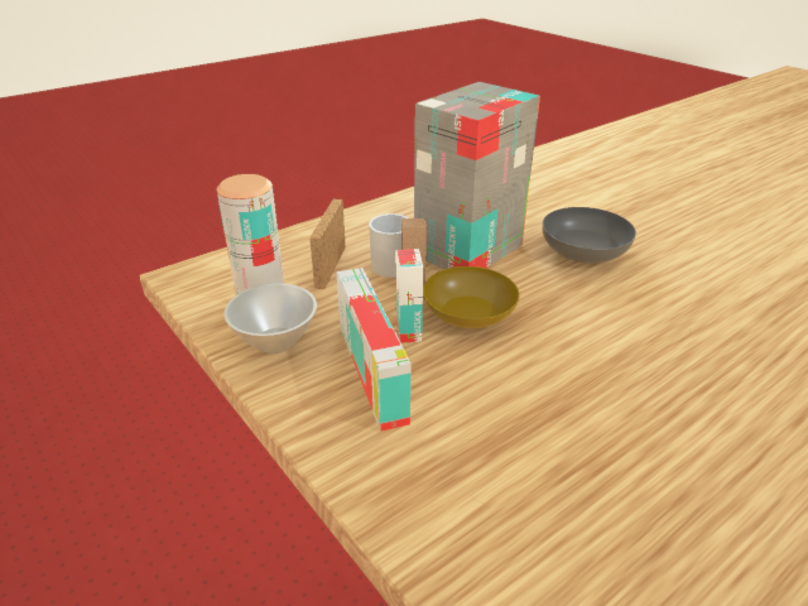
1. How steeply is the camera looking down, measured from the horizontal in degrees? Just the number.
34
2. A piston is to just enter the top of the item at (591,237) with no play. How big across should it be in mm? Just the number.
107
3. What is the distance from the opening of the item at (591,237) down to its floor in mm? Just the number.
25
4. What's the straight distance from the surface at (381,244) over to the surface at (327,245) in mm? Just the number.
60
